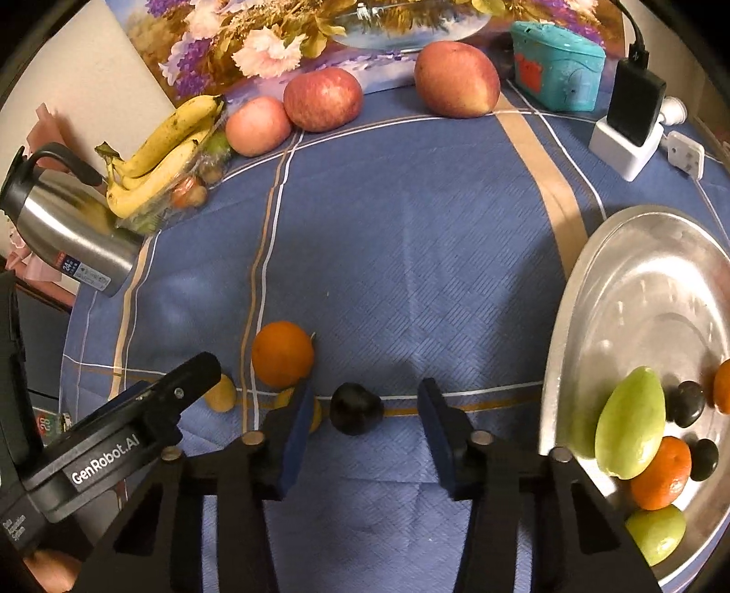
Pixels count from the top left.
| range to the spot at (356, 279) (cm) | 16.5 |
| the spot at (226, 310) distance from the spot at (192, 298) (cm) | 5.2 |
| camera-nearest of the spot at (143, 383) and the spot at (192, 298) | spot at (143, 383) |
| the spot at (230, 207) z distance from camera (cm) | 23.5 |
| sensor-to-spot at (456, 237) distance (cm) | 15.2 |
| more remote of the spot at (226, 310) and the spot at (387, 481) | spot at (226, 310) |
